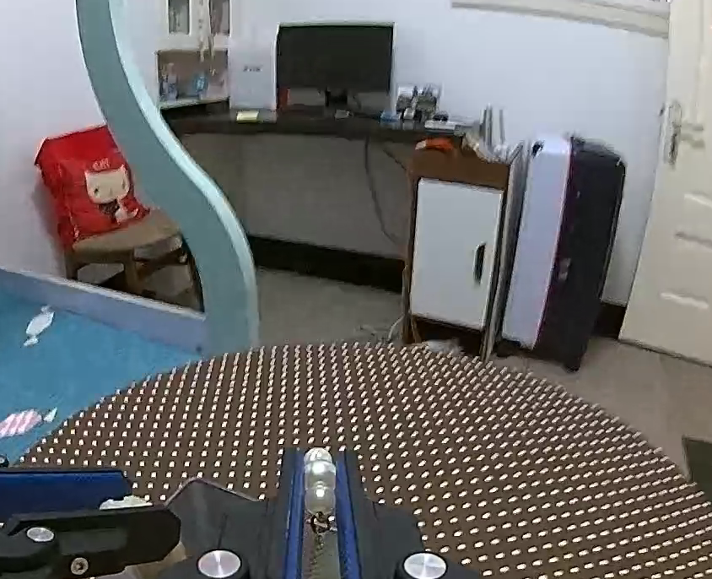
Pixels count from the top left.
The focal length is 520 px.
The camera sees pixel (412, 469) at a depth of 36.7 centimeters.
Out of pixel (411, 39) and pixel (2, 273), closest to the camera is pixel (2, 273).
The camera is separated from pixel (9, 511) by 12.5 centimeters.
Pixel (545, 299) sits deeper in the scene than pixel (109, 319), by 66.1 centimeters.
